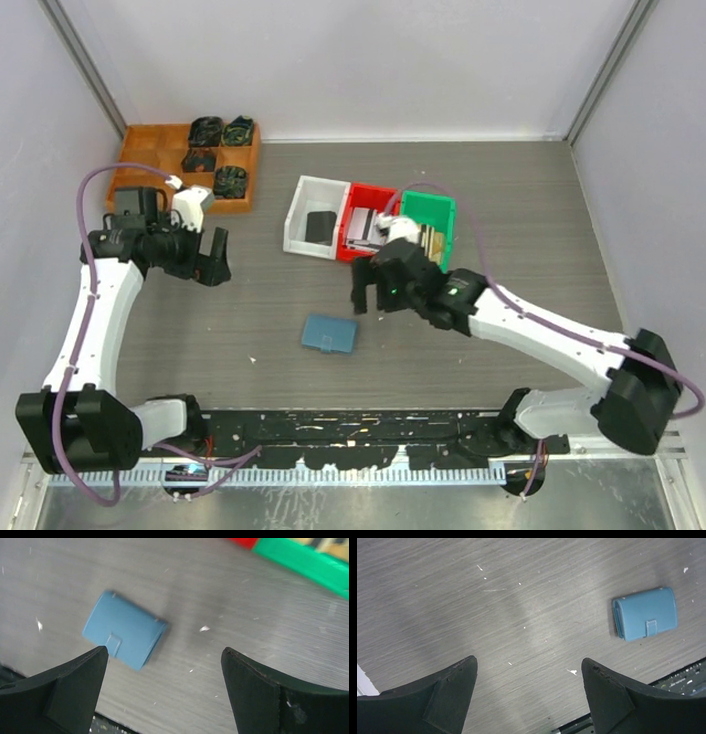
- forward gap from the fingertips along the tool axis to the holder at 125,629 (cm): 9.2
- L/R offset from the fingertips to the holder at 125,629 (cm; use signs: + is left): +5.4
